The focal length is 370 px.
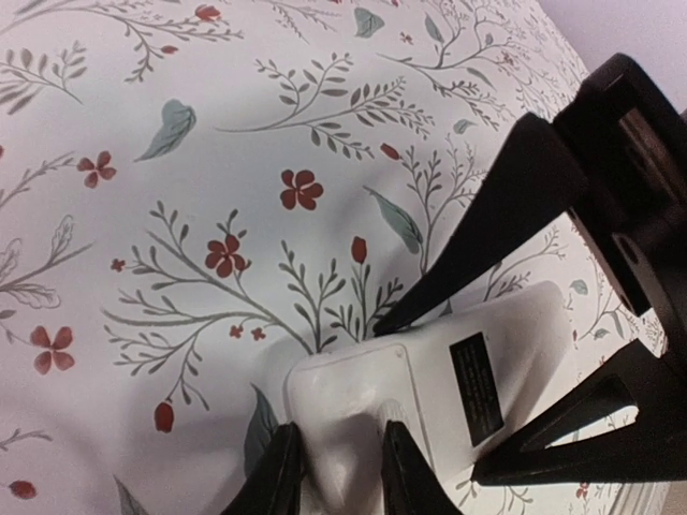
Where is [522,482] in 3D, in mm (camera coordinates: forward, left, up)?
(91, -58, -73)

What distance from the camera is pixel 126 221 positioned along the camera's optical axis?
0.309ft

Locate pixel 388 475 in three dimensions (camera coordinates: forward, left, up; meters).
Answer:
(0.082, -0.012, -0.058)

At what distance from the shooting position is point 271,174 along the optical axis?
121 millimetres

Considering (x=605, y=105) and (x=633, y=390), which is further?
(x=633, y=390)

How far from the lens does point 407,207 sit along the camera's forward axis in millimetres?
145

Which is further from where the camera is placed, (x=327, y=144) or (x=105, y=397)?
(x=327, y=144)

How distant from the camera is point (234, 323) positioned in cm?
10.1

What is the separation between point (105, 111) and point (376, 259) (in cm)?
10.8

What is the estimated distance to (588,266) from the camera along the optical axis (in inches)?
8.36

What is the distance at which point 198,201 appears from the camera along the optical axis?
0.349 ft

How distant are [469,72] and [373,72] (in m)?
0.09

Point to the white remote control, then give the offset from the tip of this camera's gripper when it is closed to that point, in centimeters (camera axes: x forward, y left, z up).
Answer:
[505, 343], offset (2.9, -6.0, 1.9)

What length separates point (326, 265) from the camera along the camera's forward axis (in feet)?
0.40

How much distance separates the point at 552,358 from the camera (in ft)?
0.44

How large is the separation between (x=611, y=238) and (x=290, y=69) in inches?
5.43

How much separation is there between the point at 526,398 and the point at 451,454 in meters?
0.04

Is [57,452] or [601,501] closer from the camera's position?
[57,452]
